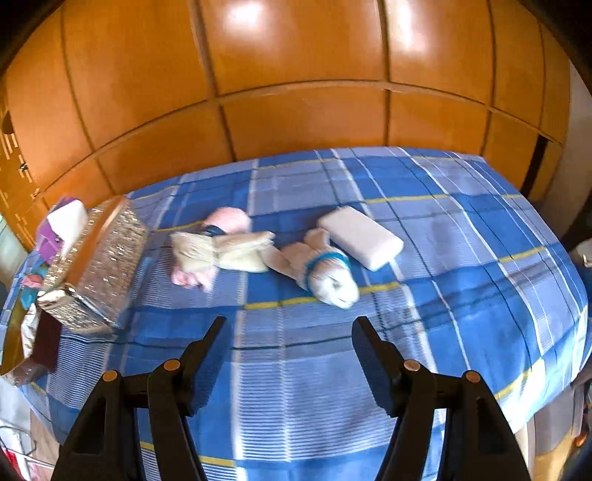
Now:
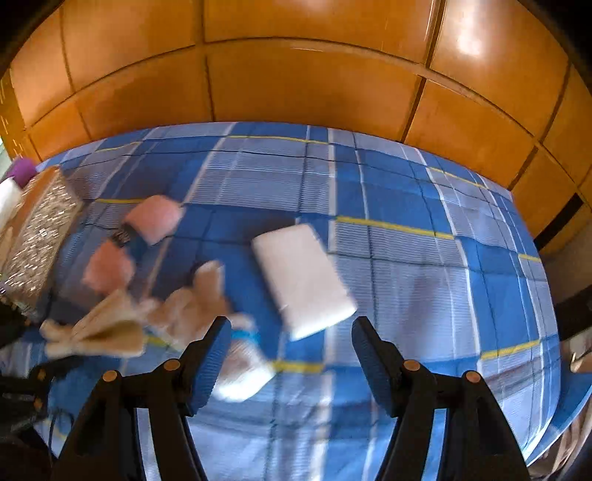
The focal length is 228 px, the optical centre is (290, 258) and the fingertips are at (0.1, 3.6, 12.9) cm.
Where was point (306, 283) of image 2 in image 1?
[367, 235]
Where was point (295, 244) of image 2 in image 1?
[348, 216]
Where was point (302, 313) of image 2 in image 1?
[372, 251]
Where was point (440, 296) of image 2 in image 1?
[452, 230]
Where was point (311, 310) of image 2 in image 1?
[377, 248]
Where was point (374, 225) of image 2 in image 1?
[391, 200]
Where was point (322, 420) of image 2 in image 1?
[414, 317]
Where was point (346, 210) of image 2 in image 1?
[369, 196]
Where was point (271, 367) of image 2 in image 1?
[364, 290]
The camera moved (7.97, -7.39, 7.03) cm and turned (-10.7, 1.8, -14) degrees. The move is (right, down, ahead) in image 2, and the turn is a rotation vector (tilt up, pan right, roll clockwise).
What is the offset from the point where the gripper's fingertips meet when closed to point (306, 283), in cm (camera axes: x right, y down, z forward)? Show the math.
Same point in image 1: (367, 235)
Lens distortion: small
Corrected for the turn = (367, 235) rotated by (10.7, -1.8, 14) degrees = (370, 211)
Shift in y = 211 - 283 = -72 px
Pixels from centre = 211 - 258 = -47 px
Depth = (focal length * move down - pixels from centre * move ahead) / shift = (228 * (-7.39) - (-47) * 7.03) / (-72) = (-1684.92 - (-330.41)) / (-72) = -1354.51 / (-72) = 18.8 cm
Right of the camera = (x - centre x) * depth / focal length = (306 - 290) * 18.8 / 228 = 1.3 cm
Down from the camera = (y - centre y) * depth / focal length = (283 - 258) * 18.8 / 228 = 2.1 cm
From the fingertips = (right, down, depth) - fingertips = (1.3, 2.1, 18.8) - (0.1, 3.6, 12.9) = (1.2, -1.5, 5.9) cm
Between the fingers? no
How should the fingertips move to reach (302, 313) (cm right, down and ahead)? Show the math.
Same point in image 1: (372, 251)
Lens distortion: small
Corrected for the turn = (372, 251) rotated by (10.7, -1.8, 14) degrees = (370, 228)
Shift in y = 228 - 313 = -85 px
Pixels from centre = 228 - 258 = -30 px
Depth = (focal length * move down - pixels from centre * move ahead) / shift = (228 * (-7.39) - (-30) * 7.03) / (-85) = (-1684.92 - (-210.9)) / (-85) = -1474.02 / (-85) = 17.3 cm
Right of the camera = (x - centre x) * depth / focal length = (302 - 290) * 17.3 / 228 = 0.9 cm
Down from the camera = (y - centre y) * depth / focal length = (313 - 258) * 17.3 / 228 = 4.2 cm
From the fingertips = (right, down, depth) - fingertips = (0.9, 4.2, 17.3) - (0.1, 3.6, 12.9) = (0.8, 0.6, 4.4) cm
Between the fingers? no
